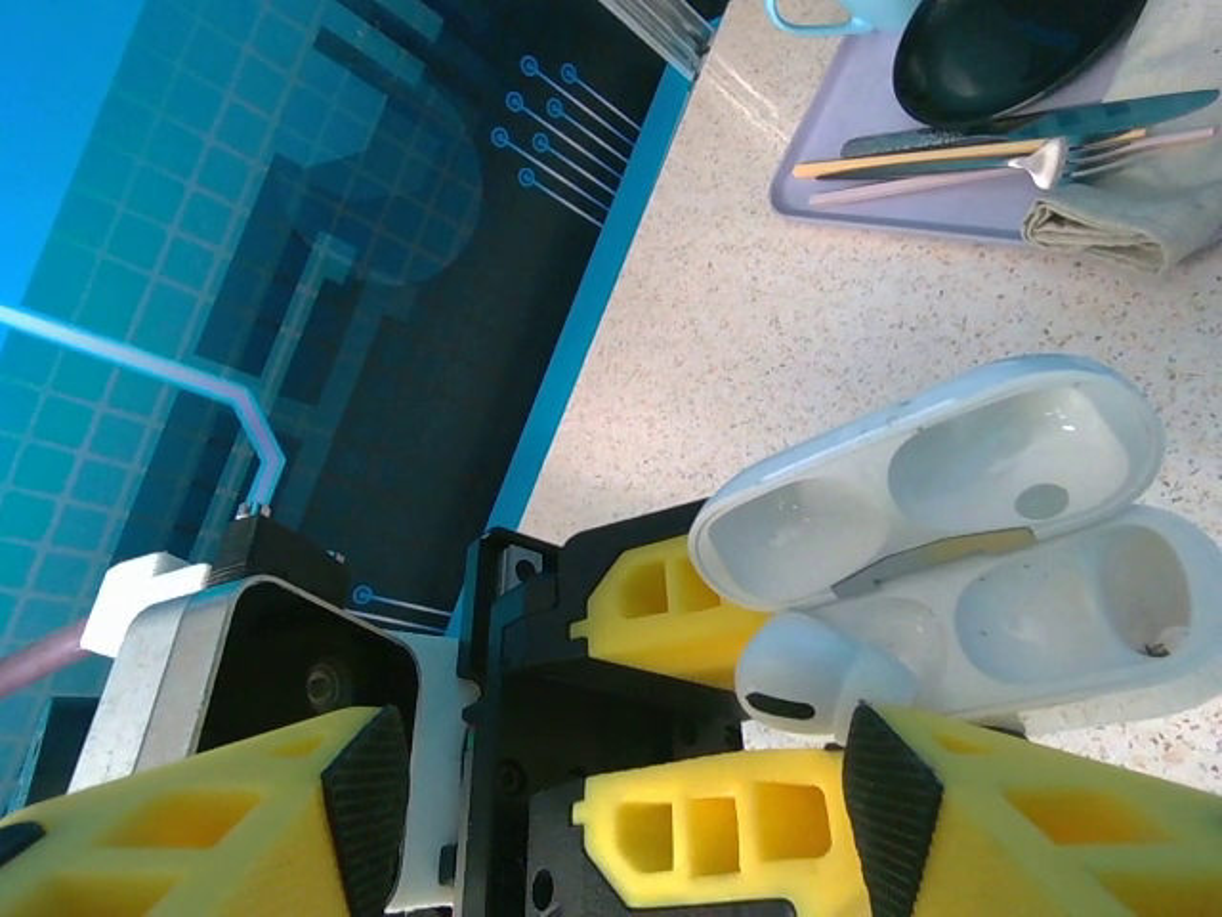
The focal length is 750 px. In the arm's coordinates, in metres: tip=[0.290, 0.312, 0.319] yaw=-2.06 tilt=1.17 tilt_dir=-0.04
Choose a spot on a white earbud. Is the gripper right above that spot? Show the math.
White earbud: at (804, 673)
Going straight down, the gripper lands at: (753, 763)
Offset right in the picture ~ 0.011 m
Offset up in the picture ~ 0.011 m
Picture right, in the arm's axes = (cos(yaw), sin(yaw)) = (cos(-2.06), sin(-2.06)) = (-0.470, -0.883)
Picture up, in the arm's axes = (-sin(yaw), cos(yaw)) = (0.883, -0.470)
Move = offset right * picture right + offset up * picture up = 0.011 * (-0.470, -0.883) + 0.011 * (0.883, -0.470) = (0.005, -0.015) m
Target = tip + move = (0.290, 0.312) + (0.005, -0.015) = (0.295, 0.297) m
Length of the move = sqrt(0.005**2 + (-0.015)**2) = 0.016 m
Lined up (within 0.02 m)? 0.016 < 0.02, so yes
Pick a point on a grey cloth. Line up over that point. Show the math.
Grey cloth: at (1142, 218)
Going straight down, the gripper lands at: (753, 763)
Offset right in the picture ~ 0.062 m
Offset up in the picture ~ 0.237 m
Picture right, in the arm's axes = (cos(yaw), sin(yaw)) = (cos(-2.06), sin(-2.06)) = (-0.470, -0.883)
Picture up, in the arm's axes = (-sin(yaw), cos(yaw)) = (0.883, -0.470)
Move = offset right * picture right + offset up * picture up = 0.062 * (-0.470, -0.883) + 0.237 * (0.883, -0.470) = (0.180, -0.166) m
Target = tip + move = (0.290, 0.312) + (0.180, -0.166) = (0.470, 0.146) m
Length of the move = sqrt(0.180**2 + (-0.166)**2) = 0.245 m
Lined up before moving (within 0.02 m)? 0.245 >= 0.02, so no
